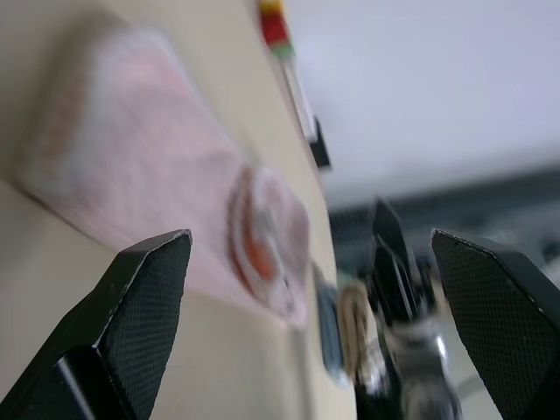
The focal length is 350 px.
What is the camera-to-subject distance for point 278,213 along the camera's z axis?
0.355 metres

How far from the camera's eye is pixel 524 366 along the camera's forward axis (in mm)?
65

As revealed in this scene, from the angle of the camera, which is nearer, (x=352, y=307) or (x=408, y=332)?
(x=408, y=332)

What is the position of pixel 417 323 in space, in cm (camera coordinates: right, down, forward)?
(12.7, 10.3, 31.7)

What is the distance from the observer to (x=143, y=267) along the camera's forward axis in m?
0.071

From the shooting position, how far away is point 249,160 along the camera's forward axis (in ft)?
1.095

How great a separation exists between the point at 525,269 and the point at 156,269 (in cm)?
7.9

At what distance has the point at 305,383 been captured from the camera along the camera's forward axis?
0.395 meters

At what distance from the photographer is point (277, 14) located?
1.914ft

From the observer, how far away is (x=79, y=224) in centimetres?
11.6

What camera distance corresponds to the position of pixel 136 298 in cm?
6.7

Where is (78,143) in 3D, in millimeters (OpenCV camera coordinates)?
(-70, -24, 119)

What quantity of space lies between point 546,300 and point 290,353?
1.031ft

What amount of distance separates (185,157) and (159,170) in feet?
0.112

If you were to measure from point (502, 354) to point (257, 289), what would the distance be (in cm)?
21.8

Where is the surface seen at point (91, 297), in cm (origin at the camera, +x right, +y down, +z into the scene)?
(-3.5, 1.6, 6.4)

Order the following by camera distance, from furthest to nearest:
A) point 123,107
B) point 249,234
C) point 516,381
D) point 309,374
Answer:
point 309,374 > point 249,234 > point 123,107 > point 516,381

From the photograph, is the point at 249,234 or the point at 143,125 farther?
the point at 249,234

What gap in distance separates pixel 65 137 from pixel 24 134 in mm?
14

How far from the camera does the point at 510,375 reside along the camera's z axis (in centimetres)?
6.9

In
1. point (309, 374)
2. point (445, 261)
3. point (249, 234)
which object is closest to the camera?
point (445, 261)

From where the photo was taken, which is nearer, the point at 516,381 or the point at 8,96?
the point at 516,381

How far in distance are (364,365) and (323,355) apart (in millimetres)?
64
